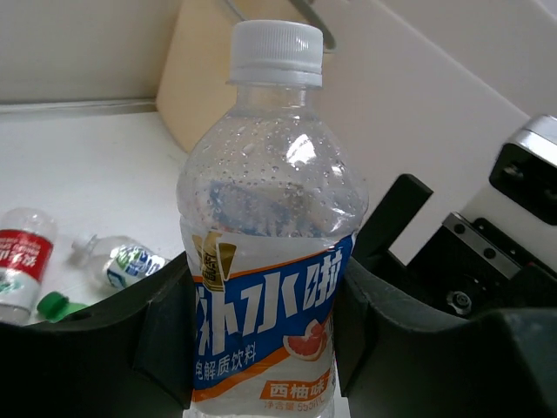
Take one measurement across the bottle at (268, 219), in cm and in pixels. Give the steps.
True span ≈ 5.7 cm
Endpoints: (180, 219), (362, 219)
Span in the image = 362 - 180 = 182 px
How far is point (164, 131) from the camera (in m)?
0.699
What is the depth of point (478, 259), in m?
0.194
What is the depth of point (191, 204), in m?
0.101
